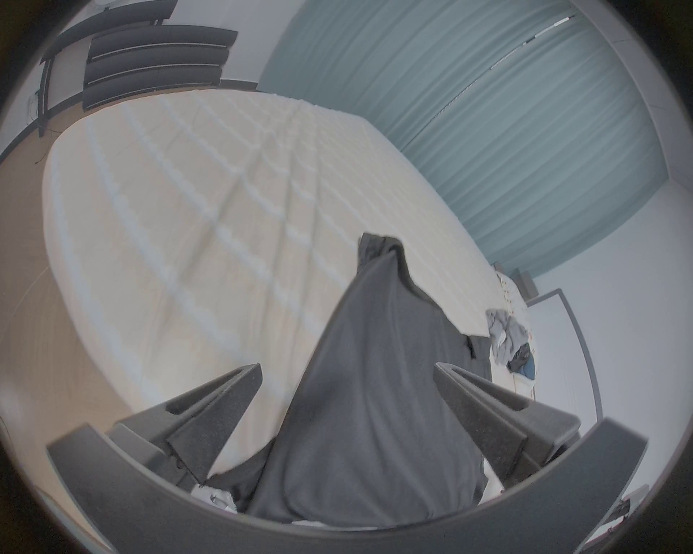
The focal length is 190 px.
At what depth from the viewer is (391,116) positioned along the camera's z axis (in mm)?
1126

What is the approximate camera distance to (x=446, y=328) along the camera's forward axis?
0.36 meters

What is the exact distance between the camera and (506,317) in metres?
0.58

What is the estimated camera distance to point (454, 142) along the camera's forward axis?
106.0 cm

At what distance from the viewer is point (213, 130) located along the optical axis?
221 millimetres

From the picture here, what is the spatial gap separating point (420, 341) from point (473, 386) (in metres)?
0.25

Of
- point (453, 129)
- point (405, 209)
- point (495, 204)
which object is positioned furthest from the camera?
point (495, 204)

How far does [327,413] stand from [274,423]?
51mm

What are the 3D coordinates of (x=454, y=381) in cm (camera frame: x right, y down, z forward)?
(4.8, 4.7, 6.9)

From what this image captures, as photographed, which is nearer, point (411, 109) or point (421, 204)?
point (421, 204)

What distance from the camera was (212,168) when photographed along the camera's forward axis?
7.70 inches

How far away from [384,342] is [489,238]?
65.53 inches

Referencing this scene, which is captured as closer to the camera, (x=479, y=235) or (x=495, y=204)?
(x=495, y=204)

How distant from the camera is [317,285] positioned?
22.2 centimetres

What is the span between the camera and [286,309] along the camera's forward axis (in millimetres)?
184

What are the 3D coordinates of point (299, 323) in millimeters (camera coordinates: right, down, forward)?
(-48, 48, 185)

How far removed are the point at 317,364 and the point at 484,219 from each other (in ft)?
5.58

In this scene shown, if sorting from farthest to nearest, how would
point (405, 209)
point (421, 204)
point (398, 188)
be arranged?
point (421, 204) > point (398, 188) > point (405, 209)

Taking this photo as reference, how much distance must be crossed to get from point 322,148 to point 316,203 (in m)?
0.23

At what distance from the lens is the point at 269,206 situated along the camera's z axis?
227 millimetres

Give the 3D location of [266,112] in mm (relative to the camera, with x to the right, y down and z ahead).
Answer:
(-194, -404, 345)

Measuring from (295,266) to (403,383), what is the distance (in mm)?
213

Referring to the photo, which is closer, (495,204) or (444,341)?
(444,341)
